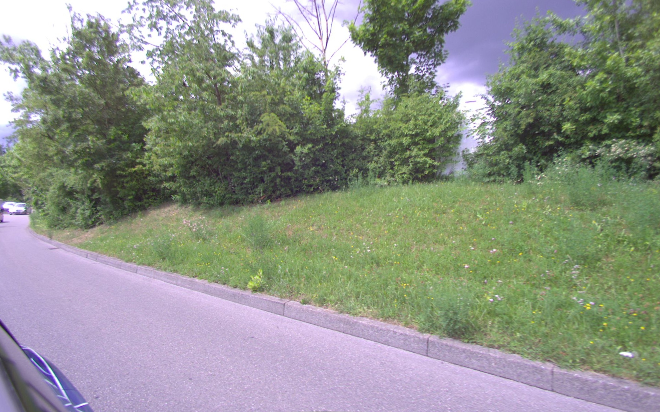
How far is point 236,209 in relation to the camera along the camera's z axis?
10.7 metres

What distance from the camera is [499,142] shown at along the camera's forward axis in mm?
9895

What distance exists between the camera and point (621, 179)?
21.0ft

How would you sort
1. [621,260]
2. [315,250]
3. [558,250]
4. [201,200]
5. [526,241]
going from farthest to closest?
[201,200] → [315,250] → [526,241] → [558,250] → [621,260]

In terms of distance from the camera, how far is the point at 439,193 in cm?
806

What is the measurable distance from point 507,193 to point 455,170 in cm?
366

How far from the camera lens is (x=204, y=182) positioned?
11.7 metres

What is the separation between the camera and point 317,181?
10.7 metres

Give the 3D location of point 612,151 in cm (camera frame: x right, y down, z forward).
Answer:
(561, -101, 669)

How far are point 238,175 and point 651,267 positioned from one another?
952 centimetres

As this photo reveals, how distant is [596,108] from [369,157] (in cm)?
578

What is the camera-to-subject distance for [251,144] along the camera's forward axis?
395 inches

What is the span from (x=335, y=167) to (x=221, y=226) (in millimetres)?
3836

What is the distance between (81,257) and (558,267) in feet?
41.0

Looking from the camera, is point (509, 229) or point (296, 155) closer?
point (509, 229)

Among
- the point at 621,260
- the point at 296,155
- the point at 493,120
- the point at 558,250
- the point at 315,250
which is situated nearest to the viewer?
the point at 621,260

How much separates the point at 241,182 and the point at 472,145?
7298 mm

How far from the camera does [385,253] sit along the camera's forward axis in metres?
5.79

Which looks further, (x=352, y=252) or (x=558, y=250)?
(x=352, y=252)

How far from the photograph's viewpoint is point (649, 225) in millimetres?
4657

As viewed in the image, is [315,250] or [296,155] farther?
[296,155]

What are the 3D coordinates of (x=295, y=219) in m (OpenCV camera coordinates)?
(-0.74, 0.34, 8.50)

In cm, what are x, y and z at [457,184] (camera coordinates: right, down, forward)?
(356, -52, 920)
